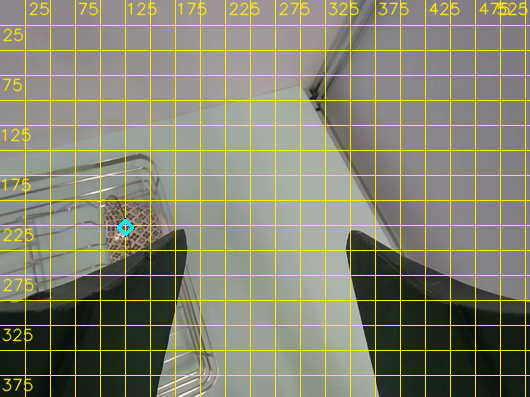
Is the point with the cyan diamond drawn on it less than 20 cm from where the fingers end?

no

